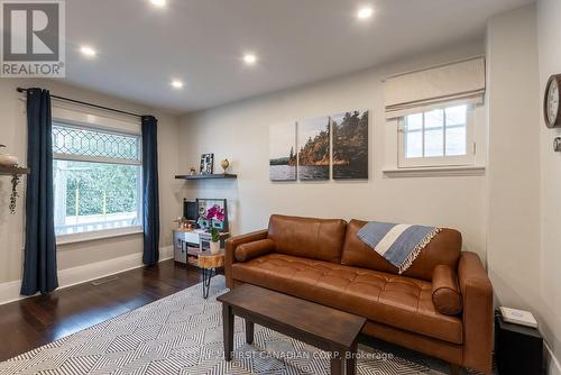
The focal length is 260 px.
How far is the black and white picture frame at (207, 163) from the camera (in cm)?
428.9
